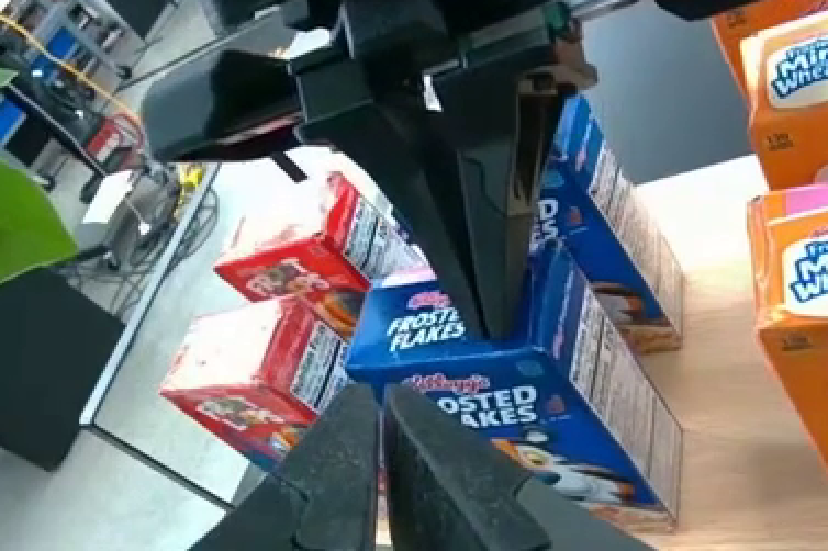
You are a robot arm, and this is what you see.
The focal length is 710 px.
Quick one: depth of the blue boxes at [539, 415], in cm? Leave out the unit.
21.5
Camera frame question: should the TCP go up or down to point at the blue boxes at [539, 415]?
down
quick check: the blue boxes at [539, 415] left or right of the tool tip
right
